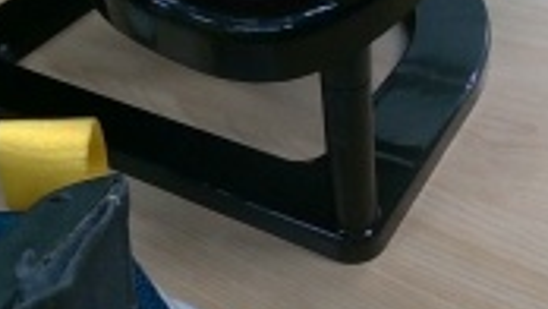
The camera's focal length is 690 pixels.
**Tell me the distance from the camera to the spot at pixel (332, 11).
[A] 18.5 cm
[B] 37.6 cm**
A

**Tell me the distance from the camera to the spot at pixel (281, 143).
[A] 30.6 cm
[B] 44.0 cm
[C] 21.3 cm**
A

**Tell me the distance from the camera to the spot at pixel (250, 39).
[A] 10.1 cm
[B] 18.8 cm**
B

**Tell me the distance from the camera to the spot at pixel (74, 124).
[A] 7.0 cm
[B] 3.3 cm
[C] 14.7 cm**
C

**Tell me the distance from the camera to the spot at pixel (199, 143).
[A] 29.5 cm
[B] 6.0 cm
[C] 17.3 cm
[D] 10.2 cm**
A

